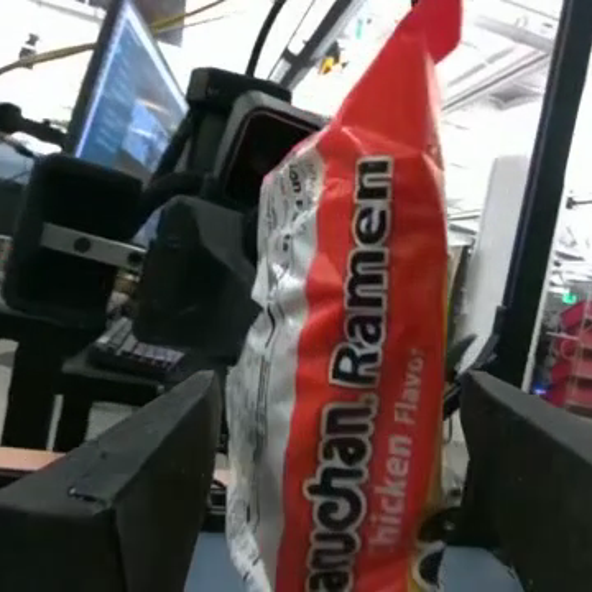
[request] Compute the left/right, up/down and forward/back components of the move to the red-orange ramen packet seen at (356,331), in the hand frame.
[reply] right: 0.1 cm / up: 1.9 cm / back: 1.1 cm
